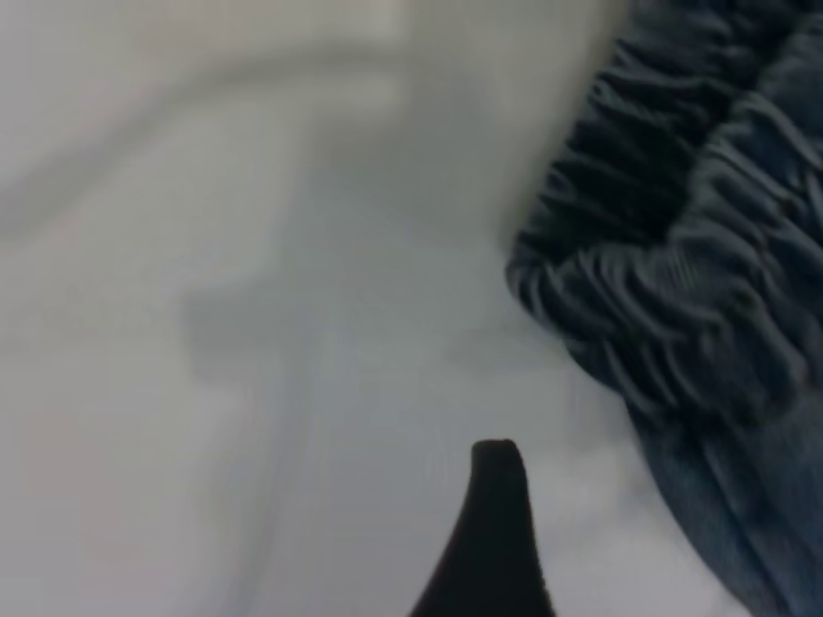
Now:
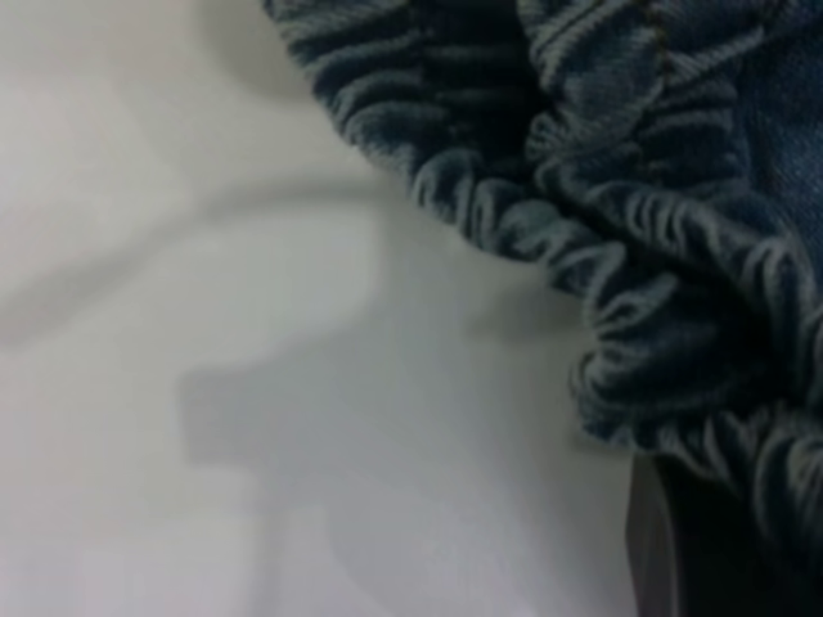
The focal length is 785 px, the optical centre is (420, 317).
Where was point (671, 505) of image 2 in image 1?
on the gripper
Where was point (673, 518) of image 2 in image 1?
on the gripper
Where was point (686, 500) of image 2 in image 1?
on the gripper
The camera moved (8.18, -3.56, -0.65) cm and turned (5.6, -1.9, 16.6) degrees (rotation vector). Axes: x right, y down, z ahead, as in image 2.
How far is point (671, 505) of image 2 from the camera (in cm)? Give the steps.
Match in image 1: it moves with the camera, so can't triangulate
Depth ≈ 10.5 cm
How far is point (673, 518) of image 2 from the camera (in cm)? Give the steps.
Match in image 1: it moves with the camera, so can't triangulate
Depth ≈ 10.3 cm
